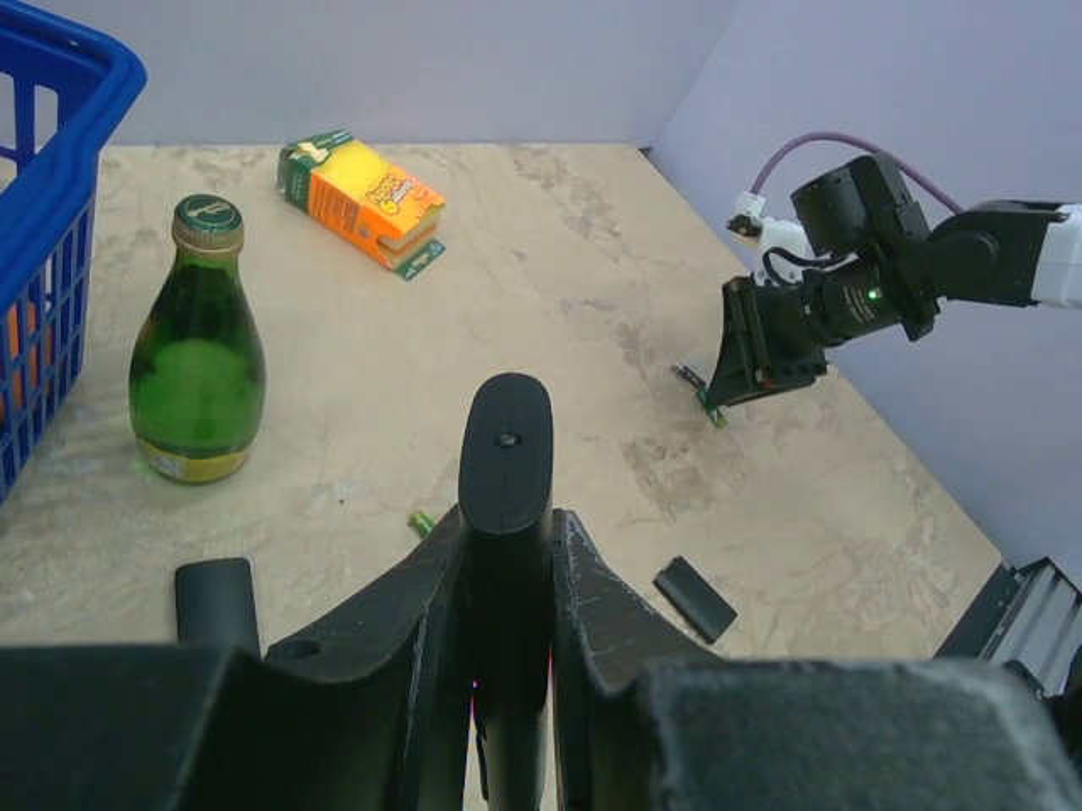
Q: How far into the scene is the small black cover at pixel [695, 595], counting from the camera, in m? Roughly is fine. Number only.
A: 0.50
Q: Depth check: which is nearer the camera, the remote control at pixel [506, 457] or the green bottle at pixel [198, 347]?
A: remote control
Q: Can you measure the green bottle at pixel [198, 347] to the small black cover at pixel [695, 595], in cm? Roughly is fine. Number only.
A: 38
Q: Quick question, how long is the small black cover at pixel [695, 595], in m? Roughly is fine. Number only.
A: 0.06
